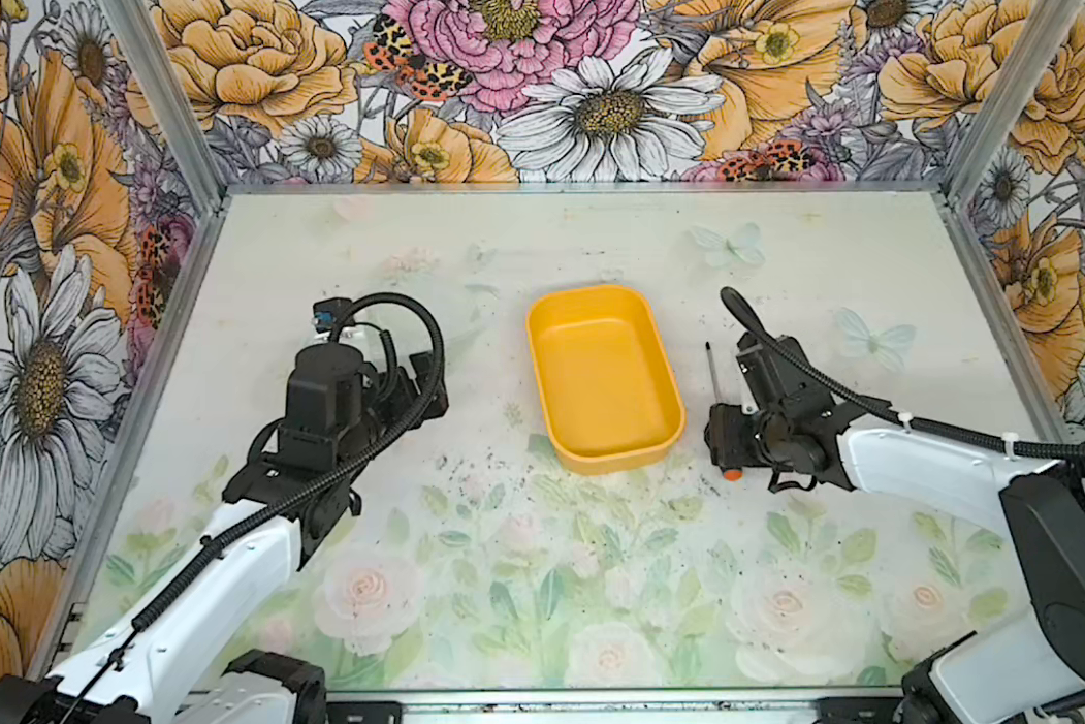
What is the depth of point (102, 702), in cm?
42.9
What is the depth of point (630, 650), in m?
0.814
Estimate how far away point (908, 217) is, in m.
1.232
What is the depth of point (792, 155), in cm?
124.6
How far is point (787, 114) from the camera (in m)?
1.177
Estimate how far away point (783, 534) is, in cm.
89.0
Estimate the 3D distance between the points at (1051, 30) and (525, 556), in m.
0.946
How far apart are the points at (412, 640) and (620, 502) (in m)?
0.271
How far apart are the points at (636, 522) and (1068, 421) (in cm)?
59.8
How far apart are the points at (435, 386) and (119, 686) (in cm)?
29.1
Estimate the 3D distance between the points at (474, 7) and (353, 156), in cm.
33.9
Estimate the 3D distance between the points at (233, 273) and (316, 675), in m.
0.619
